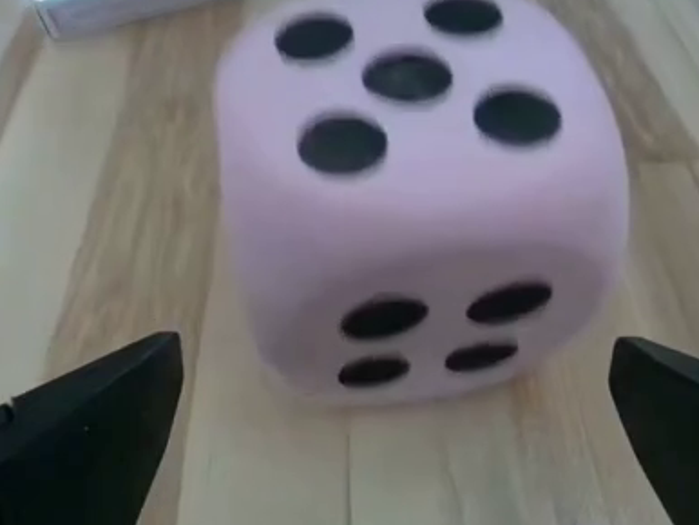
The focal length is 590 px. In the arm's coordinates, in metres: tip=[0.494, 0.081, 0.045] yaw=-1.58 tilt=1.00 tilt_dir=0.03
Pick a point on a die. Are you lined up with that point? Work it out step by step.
Die: at (408, 185)
Where the gripper would land if lowered vertically: (399, 454)
Error right in the image ≈ 0.002 m
Error up in the image ≈ 0.018 m
Image right, in the arm's axes = (cos(yaw), sin(yaw)) = (cos(-1.58), sin(-1.58)) = (-0.009, -1.000)
Image up, in the arm's axes = (-sin(yaw), cos(yaw)) = (1.000, -0.009)
Move = error right · image right + error up · image up = 0.002 · (-0.009, -1.000) + 0.018 · (1.000, -0.009) = (0.018, -0.002) m
New position = tip + move = (0.494, 0.081) + (0.018, -0.002) = (0.512, 0.079) m
Length of the move = √(0.018² + (-0.002)²) = 0.018 m
Lined up (within 0.02 m)? 0.018 < 0.02, so yes
